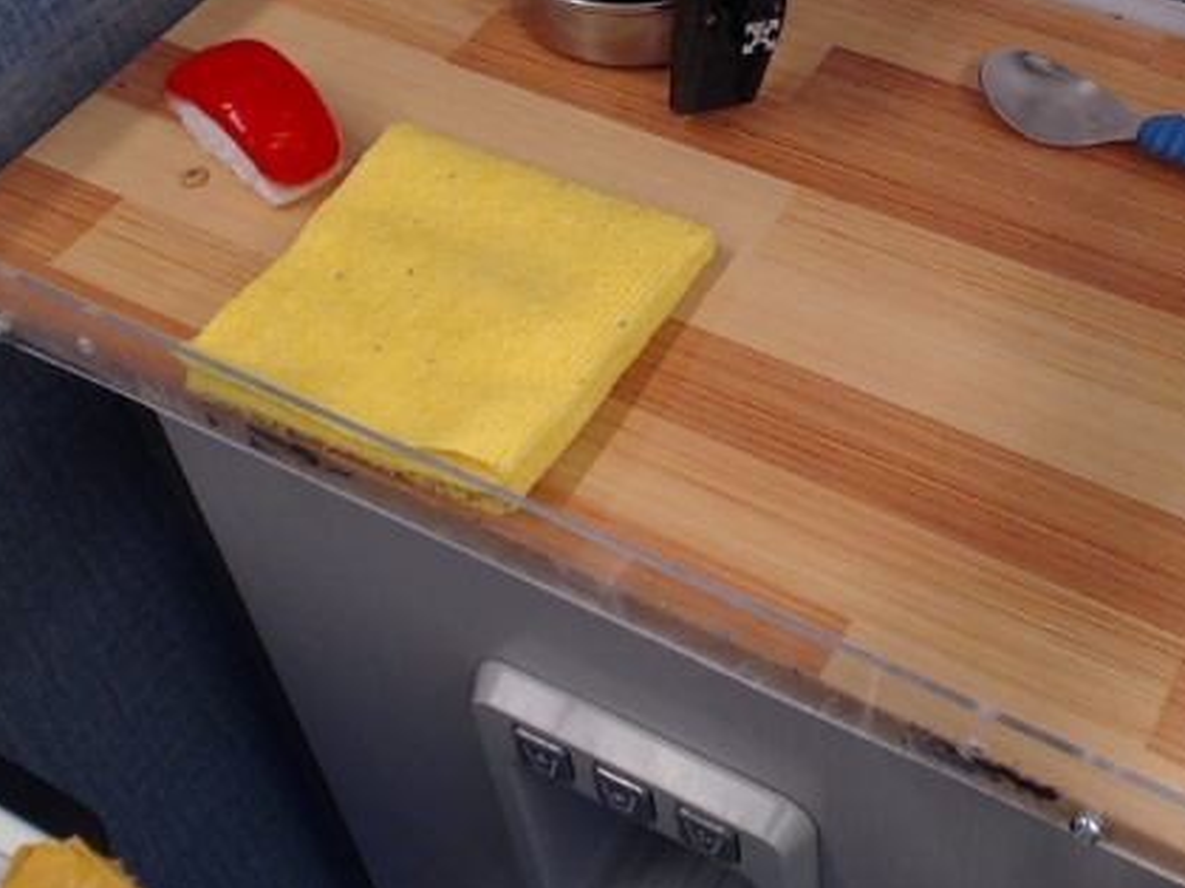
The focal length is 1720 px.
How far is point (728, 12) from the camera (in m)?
0.471
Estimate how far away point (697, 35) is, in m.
0.473
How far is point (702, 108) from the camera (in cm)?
50.4
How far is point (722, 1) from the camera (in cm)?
46.7
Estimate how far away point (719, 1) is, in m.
0.467
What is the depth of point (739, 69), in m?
0.500
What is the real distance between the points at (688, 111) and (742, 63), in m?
0.021
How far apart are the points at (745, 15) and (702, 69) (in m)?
0.025
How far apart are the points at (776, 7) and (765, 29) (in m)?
0.011
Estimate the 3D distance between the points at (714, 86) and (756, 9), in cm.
4.1
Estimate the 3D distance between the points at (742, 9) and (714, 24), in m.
0.010
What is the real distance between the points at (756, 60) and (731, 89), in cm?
1.3
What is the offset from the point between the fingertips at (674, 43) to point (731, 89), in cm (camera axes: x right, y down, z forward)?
1.8, 1.6, -2.3
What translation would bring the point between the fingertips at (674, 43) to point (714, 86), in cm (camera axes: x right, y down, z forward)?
1.3, 1.5, -2.7
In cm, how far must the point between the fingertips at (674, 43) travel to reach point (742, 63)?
3.7
